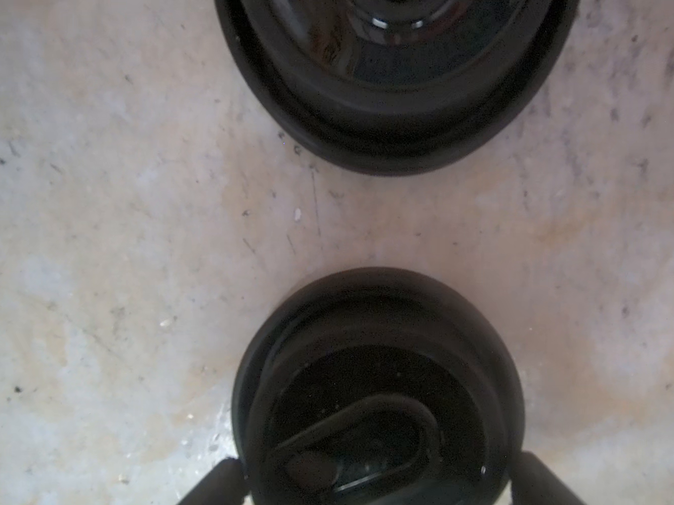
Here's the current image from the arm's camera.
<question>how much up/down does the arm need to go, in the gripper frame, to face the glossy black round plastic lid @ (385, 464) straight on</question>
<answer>Up: 0.5 cm</answer>
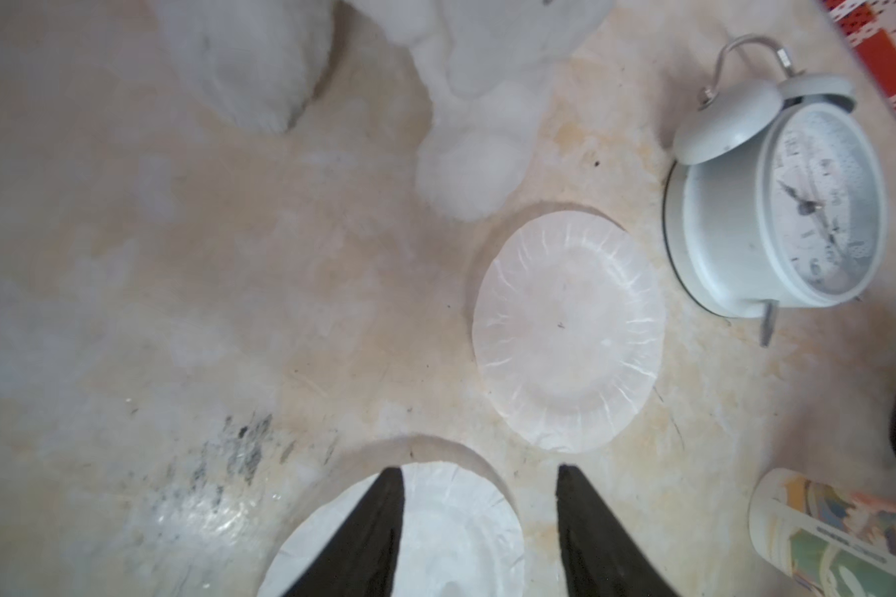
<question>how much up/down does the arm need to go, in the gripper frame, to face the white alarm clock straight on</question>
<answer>Up: 4.9 cm</answer>
